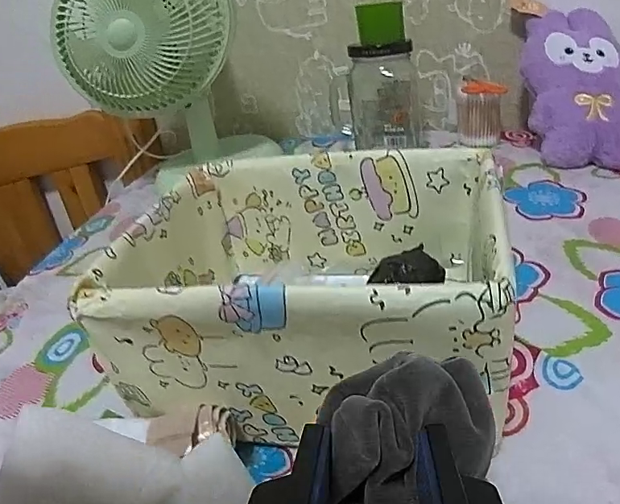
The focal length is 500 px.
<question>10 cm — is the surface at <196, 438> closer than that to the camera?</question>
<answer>no</answer>
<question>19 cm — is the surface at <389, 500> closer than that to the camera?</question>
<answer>yes</answer>
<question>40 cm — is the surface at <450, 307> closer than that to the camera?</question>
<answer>yes</answer>
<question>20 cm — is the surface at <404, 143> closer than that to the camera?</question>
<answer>no</answer>
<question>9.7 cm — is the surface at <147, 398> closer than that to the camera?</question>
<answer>no</answer>
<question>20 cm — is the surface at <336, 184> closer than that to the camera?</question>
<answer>no</answer>
